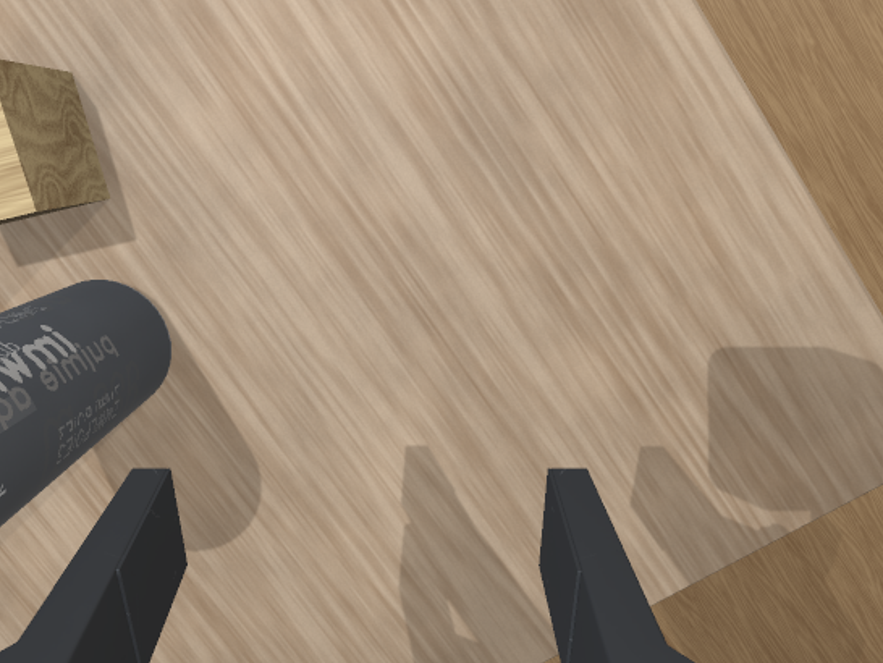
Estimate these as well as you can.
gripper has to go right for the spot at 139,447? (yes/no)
no
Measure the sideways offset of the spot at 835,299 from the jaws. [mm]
right: 165 mm
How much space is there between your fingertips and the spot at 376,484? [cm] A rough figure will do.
15 cm
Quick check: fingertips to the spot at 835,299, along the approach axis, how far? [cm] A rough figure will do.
12 cm
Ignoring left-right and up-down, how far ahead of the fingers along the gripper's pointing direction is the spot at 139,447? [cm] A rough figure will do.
12 cm
